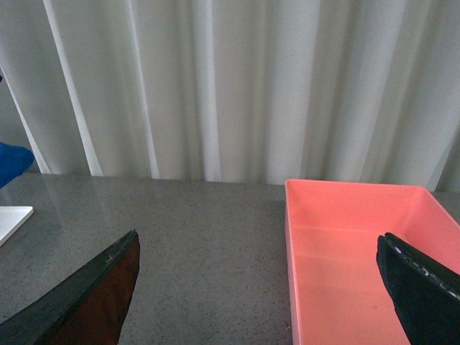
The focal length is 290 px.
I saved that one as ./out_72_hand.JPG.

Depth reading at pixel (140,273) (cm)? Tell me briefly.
The distance from the camera to pixel (140,273) is 46.5 cm.

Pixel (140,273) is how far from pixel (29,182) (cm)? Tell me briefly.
The distance from pixel (29,182) to pixel (140,273) is 47.3 cm.

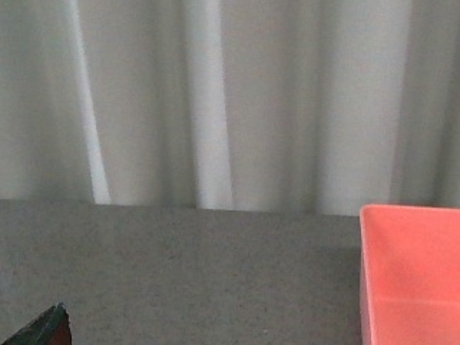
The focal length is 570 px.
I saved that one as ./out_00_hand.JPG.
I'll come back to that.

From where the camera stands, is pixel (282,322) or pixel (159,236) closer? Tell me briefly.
Of pixel (159,236) and pixel (282,322), the one nearer the lens is pixel (282,322).

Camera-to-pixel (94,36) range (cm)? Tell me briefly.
The z-distance from the camera to pixel (94,36) is 63.4 cm.

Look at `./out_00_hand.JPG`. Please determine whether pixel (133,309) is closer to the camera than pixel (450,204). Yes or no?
Yes.

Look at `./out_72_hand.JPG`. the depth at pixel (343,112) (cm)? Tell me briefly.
From where the picture was taken, pixel (343,112) is about 62.6 cm away.

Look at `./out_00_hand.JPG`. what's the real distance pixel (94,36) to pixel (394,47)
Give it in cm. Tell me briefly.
Straight-line distance, pixel (94,36) to pixel (394,47): 32.3 cm.

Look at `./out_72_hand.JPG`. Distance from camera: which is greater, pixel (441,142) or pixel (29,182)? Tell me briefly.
Of pixel (441,142) and pixel (29,182), the one farther from the camera is pixel (29,182).

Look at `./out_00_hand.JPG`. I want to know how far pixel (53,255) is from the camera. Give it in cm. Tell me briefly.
Looking through the camera, pixel (53,255) is about 64.0 cm away.

